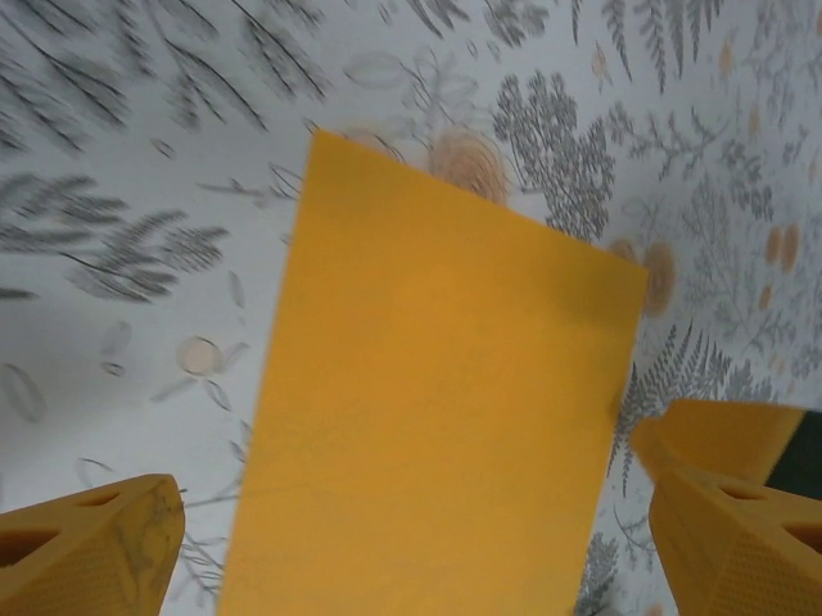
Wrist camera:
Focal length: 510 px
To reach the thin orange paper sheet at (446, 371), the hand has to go right.
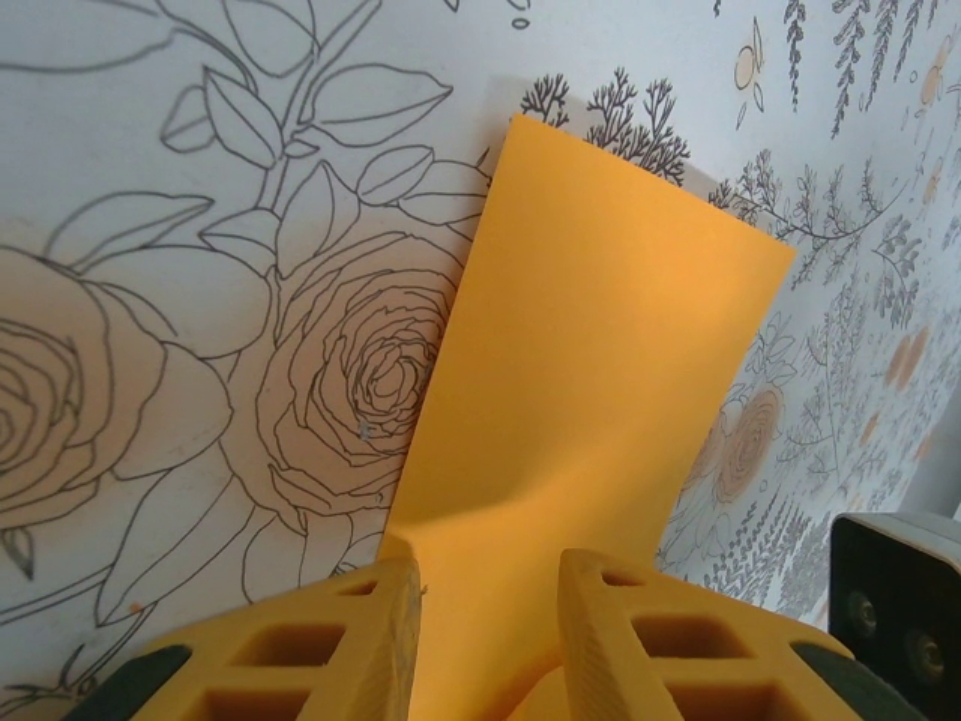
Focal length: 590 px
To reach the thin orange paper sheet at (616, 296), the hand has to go right.
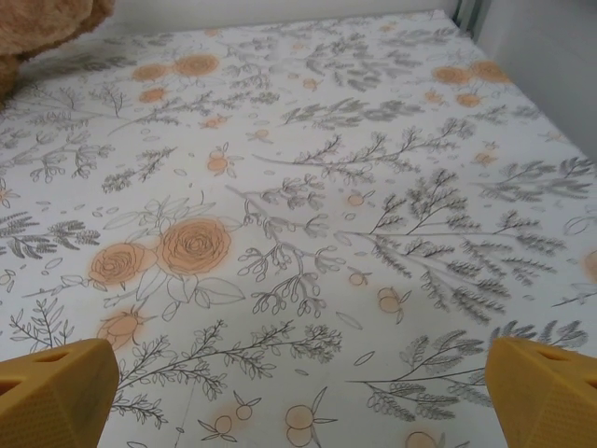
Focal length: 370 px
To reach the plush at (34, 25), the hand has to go left.
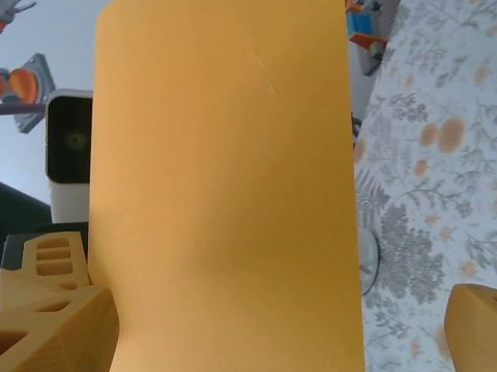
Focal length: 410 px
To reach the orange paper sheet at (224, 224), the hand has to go left.
